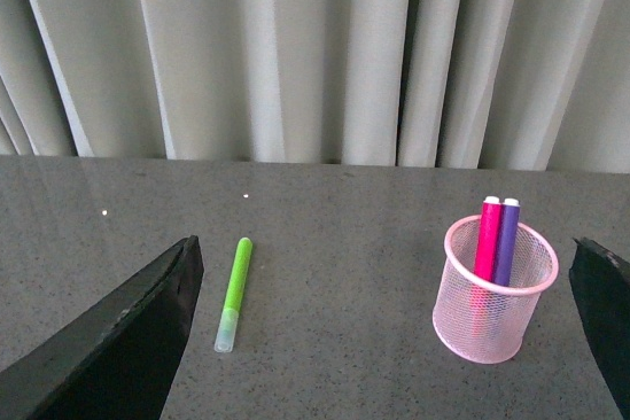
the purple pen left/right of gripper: right
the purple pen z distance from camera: 14.2 inches
